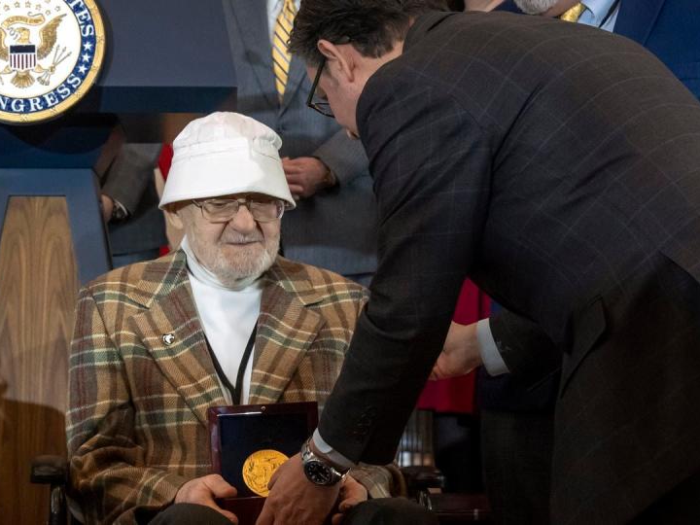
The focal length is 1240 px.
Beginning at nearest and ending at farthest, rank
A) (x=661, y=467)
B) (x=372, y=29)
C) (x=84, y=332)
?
1. (x=661, y=467)
2. (x=372, y=29)
3. (x=84, y=332)

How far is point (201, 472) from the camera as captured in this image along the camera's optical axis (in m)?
2.56

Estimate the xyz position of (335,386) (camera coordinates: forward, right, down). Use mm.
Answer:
(1897, -22, 189)

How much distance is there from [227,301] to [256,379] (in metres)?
0.23

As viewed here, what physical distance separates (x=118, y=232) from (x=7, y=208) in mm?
758

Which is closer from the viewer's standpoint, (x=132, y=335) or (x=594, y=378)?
(x=594, y=378)

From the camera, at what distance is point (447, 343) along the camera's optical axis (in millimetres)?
2489

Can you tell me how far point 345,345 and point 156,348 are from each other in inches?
16.6

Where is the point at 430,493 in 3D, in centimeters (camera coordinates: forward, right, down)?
(262, 17, 49)

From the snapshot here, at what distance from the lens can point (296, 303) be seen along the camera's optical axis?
109 inches

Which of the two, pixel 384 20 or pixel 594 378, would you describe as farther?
pixel 384 20

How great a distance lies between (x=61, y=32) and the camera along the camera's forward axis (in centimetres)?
275

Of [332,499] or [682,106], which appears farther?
[332,499]

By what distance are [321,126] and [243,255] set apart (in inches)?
26.1

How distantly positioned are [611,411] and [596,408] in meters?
0.02

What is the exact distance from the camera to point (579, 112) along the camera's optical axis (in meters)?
1.67

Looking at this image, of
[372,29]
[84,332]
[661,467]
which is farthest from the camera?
[84,332]

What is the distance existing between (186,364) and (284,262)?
1.27 feet

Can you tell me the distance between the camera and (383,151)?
1.76 metres

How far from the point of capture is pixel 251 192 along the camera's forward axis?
2.76 meters

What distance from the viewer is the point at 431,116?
170 centimetres

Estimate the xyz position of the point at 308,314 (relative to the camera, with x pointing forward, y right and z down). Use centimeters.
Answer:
(275, -9, 12)

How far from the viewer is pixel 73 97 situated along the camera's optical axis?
2719mm
